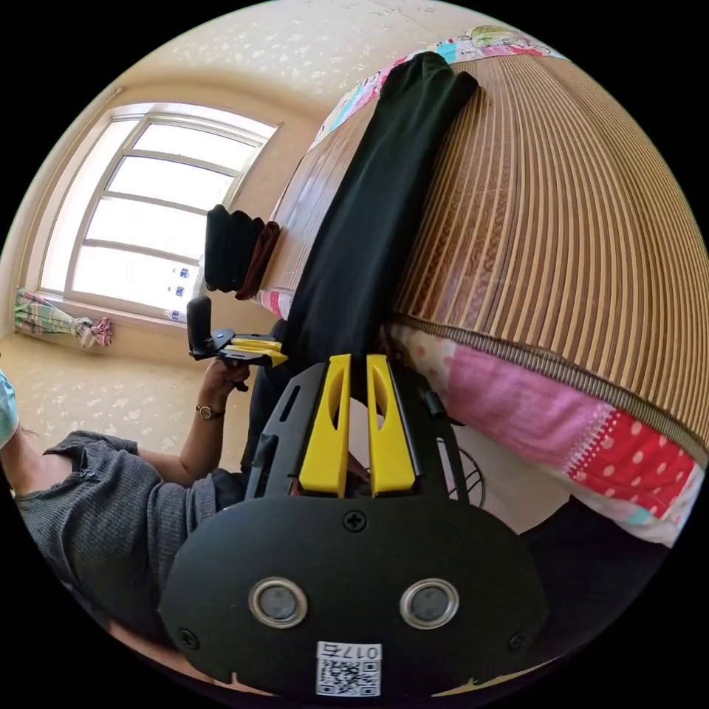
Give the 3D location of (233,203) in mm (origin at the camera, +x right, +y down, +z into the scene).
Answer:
(-889, -1151, 1086)

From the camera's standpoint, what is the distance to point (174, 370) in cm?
121.8

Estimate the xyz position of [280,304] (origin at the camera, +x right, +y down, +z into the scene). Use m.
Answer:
(-0.168, -0.128, 0.440)

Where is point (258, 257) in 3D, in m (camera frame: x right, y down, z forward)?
(-0.353, -0.382, 0.659)

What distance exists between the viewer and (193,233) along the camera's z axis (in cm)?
113.8

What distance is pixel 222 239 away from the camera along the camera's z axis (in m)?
0.58

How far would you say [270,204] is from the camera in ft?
3.99

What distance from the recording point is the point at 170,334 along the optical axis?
1210mm

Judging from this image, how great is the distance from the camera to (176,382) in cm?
110.1

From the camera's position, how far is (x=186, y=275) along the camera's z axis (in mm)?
1215

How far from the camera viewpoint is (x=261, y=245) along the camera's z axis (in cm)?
65.0

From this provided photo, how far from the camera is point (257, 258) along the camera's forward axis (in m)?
0.66
